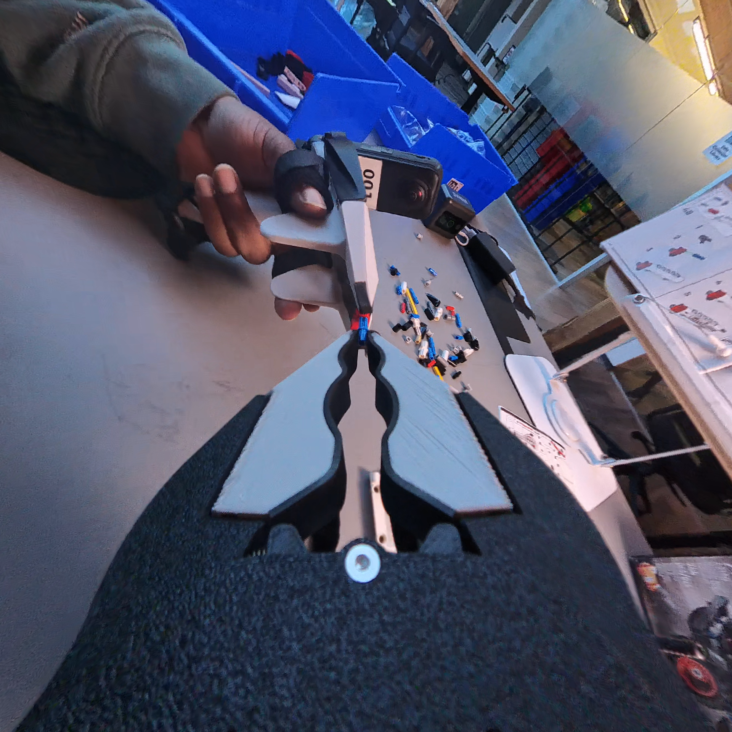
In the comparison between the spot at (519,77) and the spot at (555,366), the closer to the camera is the spot at (555,366).
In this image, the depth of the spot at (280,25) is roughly 0.47 metres.
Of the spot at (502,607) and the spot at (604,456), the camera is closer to the spot at (502,607).
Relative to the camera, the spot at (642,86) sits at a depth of 3.36 metres.
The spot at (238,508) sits 0.06 metres from the camera.
